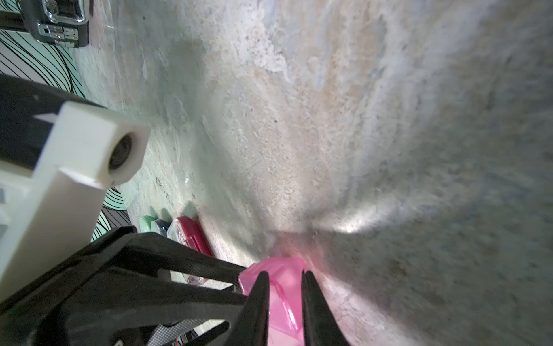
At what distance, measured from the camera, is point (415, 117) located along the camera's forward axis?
0.200 ft

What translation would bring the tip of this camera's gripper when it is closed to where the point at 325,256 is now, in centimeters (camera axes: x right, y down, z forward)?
(2.2, -1.0, 0.4)

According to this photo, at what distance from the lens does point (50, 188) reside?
0.076m

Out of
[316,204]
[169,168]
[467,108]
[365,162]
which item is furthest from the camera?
[169,168]

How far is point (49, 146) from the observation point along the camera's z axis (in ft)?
0.249

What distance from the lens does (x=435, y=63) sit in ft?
0.180

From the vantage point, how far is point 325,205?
9.1 centimetres

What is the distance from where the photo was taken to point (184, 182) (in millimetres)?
202

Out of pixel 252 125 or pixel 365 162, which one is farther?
pixel 252 125

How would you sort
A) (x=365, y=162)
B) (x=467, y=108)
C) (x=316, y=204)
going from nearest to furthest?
(x=467, y=108), (x=365, y=162), (x=316, y=204)

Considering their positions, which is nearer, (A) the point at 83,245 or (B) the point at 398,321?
(B) the point at 398,321

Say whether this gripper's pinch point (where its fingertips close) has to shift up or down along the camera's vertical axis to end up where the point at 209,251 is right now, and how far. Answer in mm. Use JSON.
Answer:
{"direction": "down", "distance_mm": 27}

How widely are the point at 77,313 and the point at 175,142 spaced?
5.59 inches

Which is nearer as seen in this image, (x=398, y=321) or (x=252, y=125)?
(x=398, y=321)

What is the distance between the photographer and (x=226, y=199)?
152 mm

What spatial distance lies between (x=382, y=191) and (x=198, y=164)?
0.146 meters

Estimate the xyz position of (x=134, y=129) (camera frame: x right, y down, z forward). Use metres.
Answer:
(-0.070, -0.019, 0.093)

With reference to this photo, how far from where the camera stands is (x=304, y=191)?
98 millimetres

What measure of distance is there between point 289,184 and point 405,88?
0.063 meters

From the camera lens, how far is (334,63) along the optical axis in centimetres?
7.3

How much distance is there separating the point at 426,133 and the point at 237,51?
95 millimetres

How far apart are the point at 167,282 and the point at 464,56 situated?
14.0 cm

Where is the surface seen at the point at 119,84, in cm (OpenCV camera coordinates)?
(-22.9, -11.5, 27.6)

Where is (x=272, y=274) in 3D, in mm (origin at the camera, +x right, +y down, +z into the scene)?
(-4, 50, 100)

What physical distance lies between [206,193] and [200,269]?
0.213ft

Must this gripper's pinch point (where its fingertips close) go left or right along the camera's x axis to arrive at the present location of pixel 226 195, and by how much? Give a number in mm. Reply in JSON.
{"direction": "left", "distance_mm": 42}

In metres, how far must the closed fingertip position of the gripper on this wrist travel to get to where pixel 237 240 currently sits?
0.070
